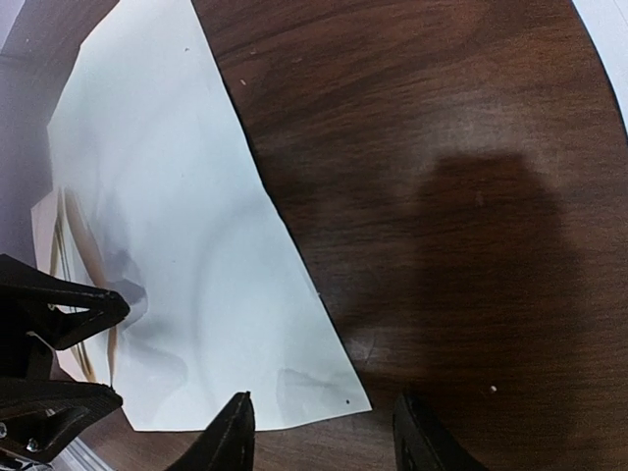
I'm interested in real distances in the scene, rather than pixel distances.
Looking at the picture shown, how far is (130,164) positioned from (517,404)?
186mm

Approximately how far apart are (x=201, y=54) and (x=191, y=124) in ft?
0.100

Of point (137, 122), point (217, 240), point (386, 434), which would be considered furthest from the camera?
point (137, 122)

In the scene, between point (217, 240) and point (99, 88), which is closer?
point (217, 240)

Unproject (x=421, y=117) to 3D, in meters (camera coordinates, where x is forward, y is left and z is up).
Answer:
(0.083, -0.028, 0.031)

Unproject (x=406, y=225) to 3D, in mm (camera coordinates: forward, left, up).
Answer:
(88, -24, 2)

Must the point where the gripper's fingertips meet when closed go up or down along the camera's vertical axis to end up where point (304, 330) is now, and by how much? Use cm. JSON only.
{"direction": "up", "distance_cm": 2.3}

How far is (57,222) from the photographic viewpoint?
20.3 cm

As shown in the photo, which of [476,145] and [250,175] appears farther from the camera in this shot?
[250,175]

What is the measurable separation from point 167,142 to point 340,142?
0.080 meters

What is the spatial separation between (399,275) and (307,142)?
48 millimetres

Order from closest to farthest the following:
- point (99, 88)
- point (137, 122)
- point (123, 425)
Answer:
point (137, 122)
point (99, 88)
point (123, 425)

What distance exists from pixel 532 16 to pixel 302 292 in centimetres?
10.9

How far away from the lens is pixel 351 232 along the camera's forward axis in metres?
0.096

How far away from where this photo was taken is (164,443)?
0.534 feet

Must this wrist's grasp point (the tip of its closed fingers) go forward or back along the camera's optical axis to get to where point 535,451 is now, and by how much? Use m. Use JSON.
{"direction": "back", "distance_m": 0.019}

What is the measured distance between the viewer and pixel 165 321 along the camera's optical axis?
141mm

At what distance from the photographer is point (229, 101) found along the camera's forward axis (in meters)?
0.112

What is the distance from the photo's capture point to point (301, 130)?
10.0 cm

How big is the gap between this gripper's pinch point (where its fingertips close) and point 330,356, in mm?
18

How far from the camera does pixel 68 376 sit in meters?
0.239

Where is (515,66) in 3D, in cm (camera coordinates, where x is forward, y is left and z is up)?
(7.0, -5.2, 4.4)

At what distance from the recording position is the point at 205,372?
13.2cm

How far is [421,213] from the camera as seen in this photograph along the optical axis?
86 mm

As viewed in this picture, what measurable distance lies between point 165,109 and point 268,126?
0.059m

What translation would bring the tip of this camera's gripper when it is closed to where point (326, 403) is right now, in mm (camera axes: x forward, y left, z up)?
(13, -1, -4)

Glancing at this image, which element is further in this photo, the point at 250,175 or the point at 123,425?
the point at 123,425
